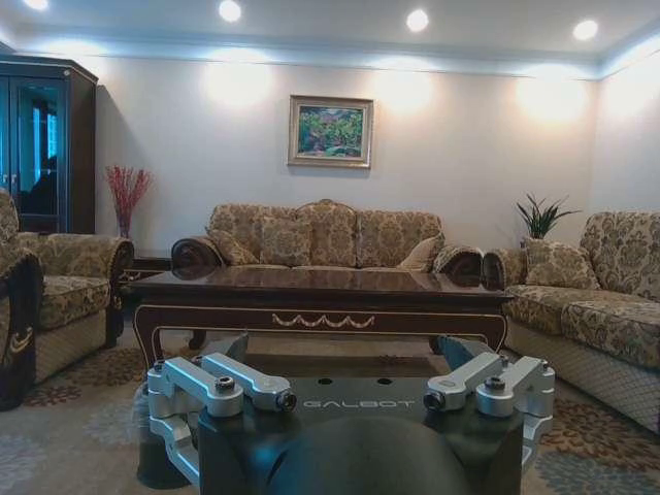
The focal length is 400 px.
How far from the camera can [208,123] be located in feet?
12.394

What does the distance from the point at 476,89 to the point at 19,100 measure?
404.2 centimetres

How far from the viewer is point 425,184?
388.3 cm

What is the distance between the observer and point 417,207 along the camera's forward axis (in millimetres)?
3892

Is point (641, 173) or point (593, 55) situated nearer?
point (641, 173)

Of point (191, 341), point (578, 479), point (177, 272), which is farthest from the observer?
point (191, 341)

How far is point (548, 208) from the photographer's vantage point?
3606 mm

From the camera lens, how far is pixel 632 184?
345.3cm

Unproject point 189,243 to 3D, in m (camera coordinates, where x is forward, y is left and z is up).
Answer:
(2.886, 0.970, 0.048)

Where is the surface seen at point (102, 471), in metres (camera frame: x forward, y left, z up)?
(1.239, 0.688, -0.686)

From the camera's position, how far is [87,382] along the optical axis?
6.325 feet

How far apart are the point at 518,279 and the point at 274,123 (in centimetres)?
251.8

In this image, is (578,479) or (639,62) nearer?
(578,479)

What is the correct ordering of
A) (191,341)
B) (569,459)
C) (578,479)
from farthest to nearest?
(191,341) > (569,459) > (578,479)

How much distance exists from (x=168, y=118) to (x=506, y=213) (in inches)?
132.28

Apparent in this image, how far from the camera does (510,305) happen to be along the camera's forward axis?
245.5 centimetres

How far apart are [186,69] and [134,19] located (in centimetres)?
55.1

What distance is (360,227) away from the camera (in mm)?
3600

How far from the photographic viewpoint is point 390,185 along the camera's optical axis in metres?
3.872

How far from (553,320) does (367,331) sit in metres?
1.018

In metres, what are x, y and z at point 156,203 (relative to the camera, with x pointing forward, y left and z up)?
(3.792, 1.588, 0.442)

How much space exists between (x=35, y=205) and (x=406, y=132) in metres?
3.365
